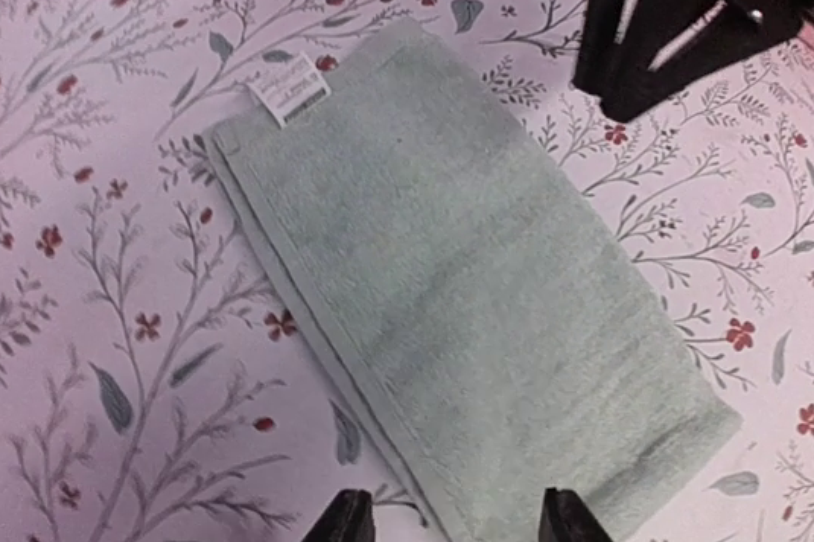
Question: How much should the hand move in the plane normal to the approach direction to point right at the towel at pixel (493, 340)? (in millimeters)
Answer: 15 right, 38 down

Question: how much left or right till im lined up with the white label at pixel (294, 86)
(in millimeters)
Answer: 86 left

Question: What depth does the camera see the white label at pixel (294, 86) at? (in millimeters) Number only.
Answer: 253

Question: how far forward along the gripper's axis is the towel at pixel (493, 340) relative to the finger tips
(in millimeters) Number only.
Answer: 113

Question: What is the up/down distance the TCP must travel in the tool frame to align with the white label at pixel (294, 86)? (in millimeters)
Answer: 56 up

